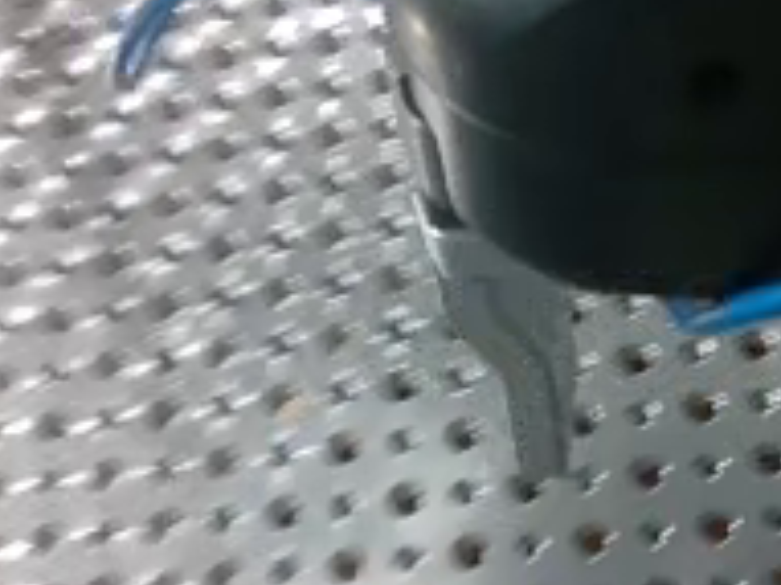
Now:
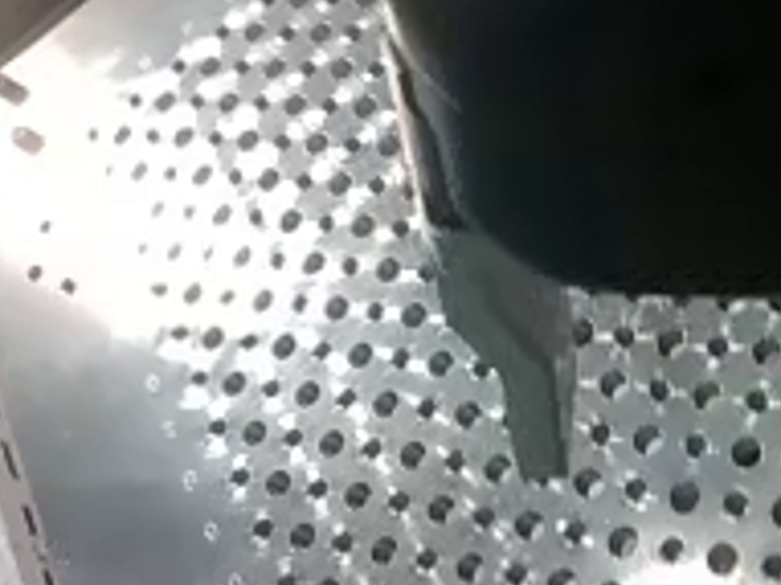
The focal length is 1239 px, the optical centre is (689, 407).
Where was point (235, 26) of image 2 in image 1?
out of view
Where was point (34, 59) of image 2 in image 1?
out of view
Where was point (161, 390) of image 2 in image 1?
out of view
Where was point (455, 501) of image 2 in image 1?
out of view
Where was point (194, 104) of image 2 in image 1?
out of view
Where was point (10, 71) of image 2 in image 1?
out of view
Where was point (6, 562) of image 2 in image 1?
out of view
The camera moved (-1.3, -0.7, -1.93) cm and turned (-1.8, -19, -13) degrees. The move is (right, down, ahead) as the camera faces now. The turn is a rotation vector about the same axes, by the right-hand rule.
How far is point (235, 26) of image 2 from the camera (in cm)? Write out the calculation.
In image 1: out of view, so can't triangulate
Depth ≈ 44.3 cm
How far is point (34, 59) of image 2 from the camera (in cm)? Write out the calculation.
In image 1: out of view, so can't triangulate
Depth ≈ 47.4 cm
